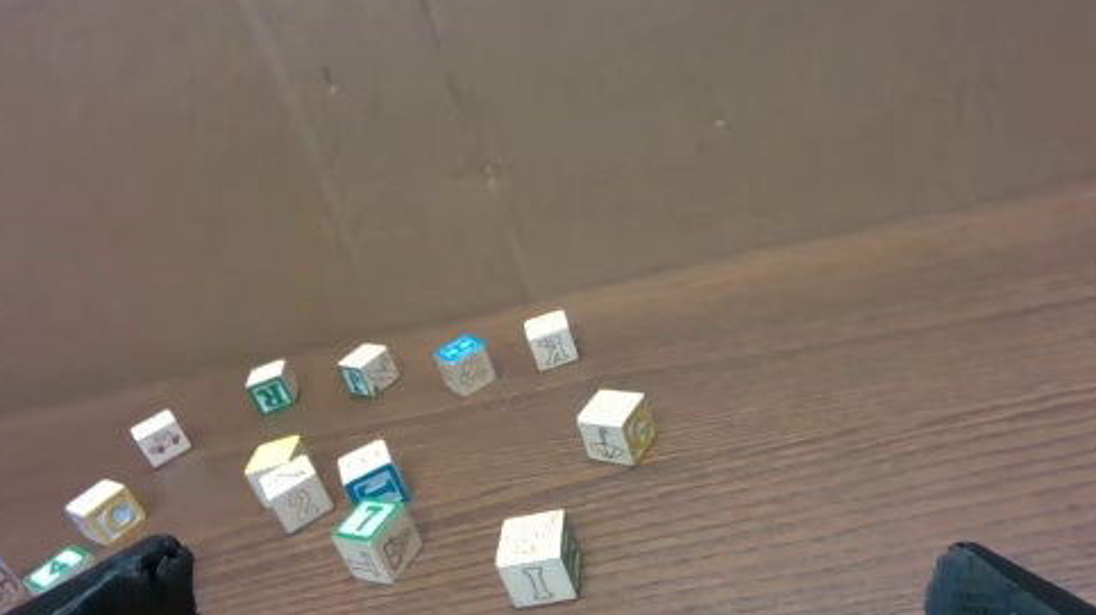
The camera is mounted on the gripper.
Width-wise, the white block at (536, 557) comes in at 3.8 cm.
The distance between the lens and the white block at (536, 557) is 32.6 cm.
